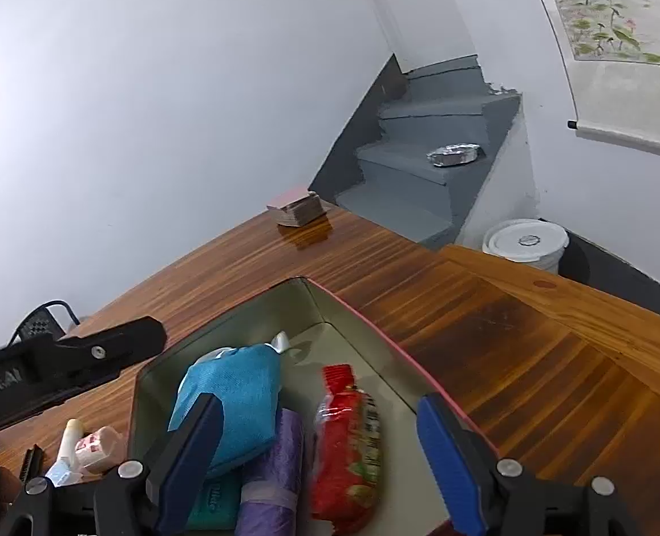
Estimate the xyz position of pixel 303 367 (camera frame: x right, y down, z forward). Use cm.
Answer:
(-2.1, 8.1, 27.8)

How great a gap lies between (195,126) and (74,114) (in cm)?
71.3

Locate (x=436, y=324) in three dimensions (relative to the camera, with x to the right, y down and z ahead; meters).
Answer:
(0.085, 0.044, 0.268)

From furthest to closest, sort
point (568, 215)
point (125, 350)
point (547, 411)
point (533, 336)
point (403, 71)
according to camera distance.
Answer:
point (403, 71)
point (568, 215)
point (533, 336)
point (547, 411)
point (125, 350)

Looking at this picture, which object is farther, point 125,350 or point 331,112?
point 331,112

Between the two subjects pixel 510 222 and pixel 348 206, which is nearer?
pixel 510 222

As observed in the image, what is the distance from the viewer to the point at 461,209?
1193 millimetres

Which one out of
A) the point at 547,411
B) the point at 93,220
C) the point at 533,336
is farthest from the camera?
the point at 93,220

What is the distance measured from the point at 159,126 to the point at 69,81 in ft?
2.121

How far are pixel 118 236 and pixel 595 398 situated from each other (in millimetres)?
2054

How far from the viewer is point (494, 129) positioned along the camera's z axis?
3.596ft

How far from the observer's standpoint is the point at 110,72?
4.500 ft

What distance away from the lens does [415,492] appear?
0.154 metres

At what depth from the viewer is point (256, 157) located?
1.788m

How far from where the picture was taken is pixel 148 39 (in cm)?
137.3

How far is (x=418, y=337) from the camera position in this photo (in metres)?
0.263

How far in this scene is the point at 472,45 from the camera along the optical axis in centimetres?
116.1

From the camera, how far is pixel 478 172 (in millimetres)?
1146

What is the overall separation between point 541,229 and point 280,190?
1320 mm

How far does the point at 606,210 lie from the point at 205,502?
1264 millimetres

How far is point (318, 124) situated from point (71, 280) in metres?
1.684

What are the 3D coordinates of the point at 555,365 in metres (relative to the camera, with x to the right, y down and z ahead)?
(0.148, 0.059, 0.187)

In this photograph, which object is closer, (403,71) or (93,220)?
(93,220)
